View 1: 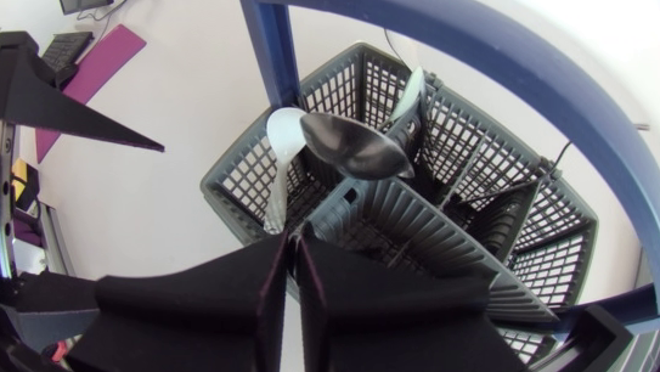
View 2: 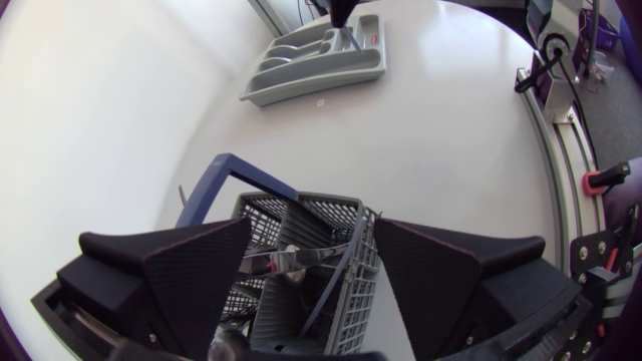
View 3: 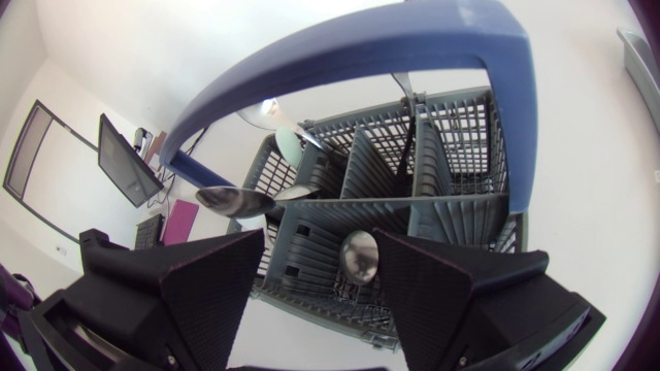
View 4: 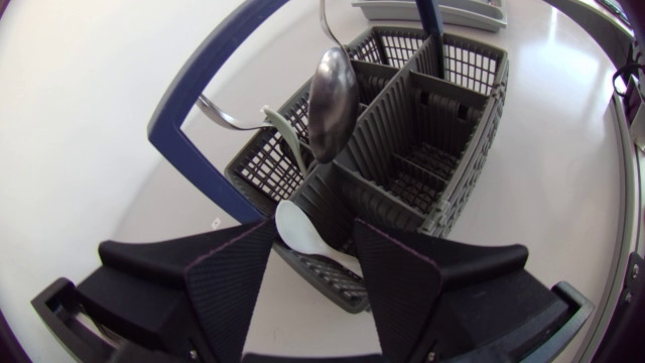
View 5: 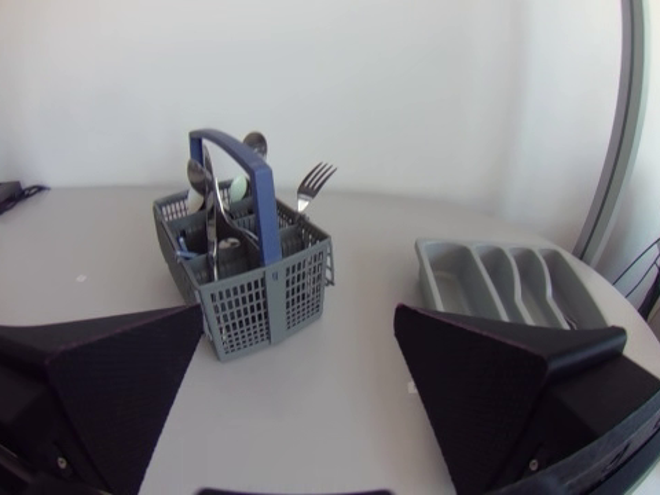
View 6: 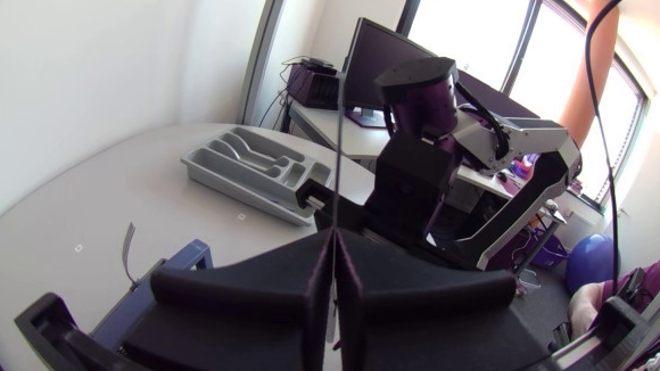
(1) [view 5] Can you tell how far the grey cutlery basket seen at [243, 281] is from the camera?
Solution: 277 millimeters.
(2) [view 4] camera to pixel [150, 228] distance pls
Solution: 403 millimeters.
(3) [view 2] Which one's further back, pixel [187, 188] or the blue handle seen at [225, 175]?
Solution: Pixel [187, 188].
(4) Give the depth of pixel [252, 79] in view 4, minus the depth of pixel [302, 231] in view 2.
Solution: 313 millimeters.
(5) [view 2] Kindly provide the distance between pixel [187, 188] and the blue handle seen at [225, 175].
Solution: 512 millimeters.
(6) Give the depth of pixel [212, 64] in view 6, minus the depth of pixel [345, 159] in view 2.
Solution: 553 millimeters.
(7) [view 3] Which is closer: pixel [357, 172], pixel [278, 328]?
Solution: Pixel [357, 172].
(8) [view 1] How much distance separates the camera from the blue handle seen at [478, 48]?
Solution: 46 millimeters.
